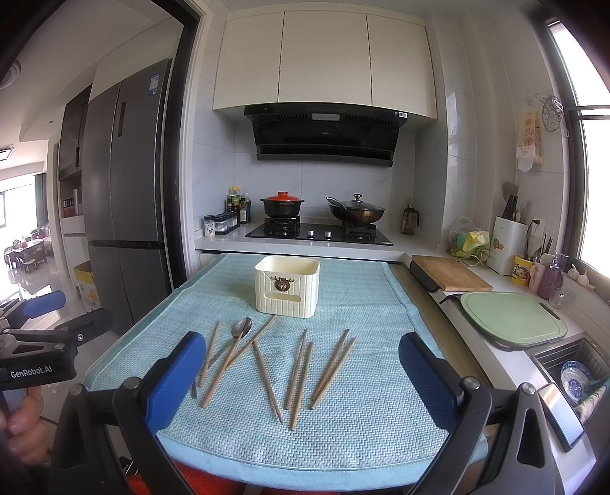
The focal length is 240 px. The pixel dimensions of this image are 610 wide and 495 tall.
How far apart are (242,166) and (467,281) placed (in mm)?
1497

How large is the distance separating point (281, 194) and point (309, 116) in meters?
0.484

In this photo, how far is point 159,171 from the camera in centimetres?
93.9

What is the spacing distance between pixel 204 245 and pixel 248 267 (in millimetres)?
344

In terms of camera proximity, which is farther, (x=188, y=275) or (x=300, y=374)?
(x=188, y=275)

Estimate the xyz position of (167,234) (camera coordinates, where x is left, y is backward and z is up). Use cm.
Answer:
(67.7, -103.8, 14.7)

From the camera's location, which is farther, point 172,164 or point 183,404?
point 172,164

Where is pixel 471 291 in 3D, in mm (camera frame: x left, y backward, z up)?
(-523, -578, -87)

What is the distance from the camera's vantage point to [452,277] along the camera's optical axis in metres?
0.674

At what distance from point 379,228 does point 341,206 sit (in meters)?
0.561

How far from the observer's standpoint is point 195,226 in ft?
3.641

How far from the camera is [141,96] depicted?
80.7 centimetres

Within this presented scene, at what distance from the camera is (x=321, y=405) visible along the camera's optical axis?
34.3cm

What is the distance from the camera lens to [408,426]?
0.283 m

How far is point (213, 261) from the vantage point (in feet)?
3.236

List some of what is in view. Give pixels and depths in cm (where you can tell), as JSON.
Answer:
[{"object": "large metal spoon", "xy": [242, 328], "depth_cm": 52.7}, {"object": "light blue towel", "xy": [366, 430], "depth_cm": 28.5}, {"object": "wooden board", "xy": [448, 278], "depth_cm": 66.4}, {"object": "green cutting board", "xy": [513, 318]}, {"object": "cream ribbed utensil box", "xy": [287, 286], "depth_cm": 58.0}]

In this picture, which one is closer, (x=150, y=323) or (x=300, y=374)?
(x=300, y=374)

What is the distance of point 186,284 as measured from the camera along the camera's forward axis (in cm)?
76.4
